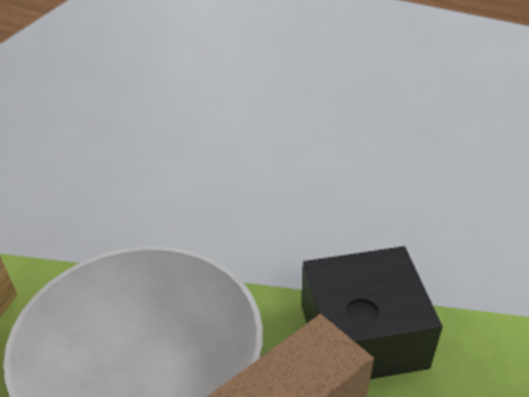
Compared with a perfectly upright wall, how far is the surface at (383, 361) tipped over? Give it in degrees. roughly 0°
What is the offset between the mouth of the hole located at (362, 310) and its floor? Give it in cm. roughly 0.3 centimetres
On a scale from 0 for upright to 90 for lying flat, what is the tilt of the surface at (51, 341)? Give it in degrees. roughly 34°
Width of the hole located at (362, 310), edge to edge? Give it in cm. roughly 1.8 centimetres
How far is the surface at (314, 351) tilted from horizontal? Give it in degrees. roughly 0°
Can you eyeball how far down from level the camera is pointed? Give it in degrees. roughly 41°
